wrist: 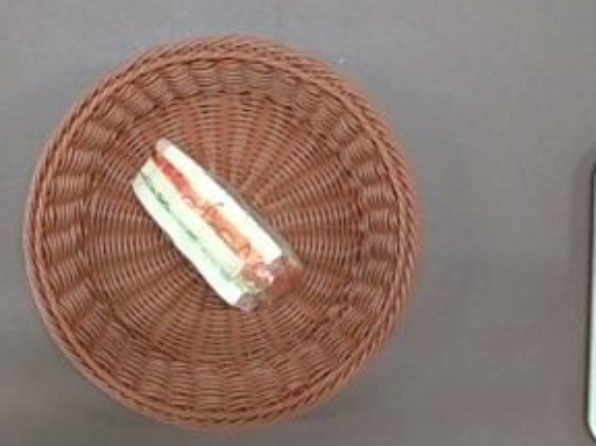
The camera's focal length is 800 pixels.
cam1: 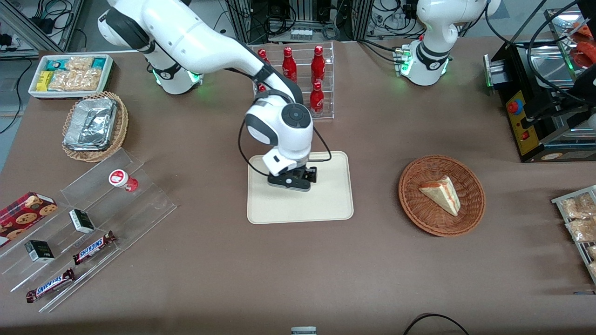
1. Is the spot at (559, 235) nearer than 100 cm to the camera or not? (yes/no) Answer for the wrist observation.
yes
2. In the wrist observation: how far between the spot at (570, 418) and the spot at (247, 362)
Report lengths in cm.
27.2 cm
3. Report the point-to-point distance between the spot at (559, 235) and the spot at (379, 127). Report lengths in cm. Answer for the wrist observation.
18.8 cm
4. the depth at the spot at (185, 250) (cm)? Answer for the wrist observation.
56.0 cm
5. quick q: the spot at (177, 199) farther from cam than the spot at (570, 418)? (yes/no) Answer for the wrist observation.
no
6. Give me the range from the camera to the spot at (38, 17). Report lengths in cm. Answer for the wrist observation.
58.7 cm
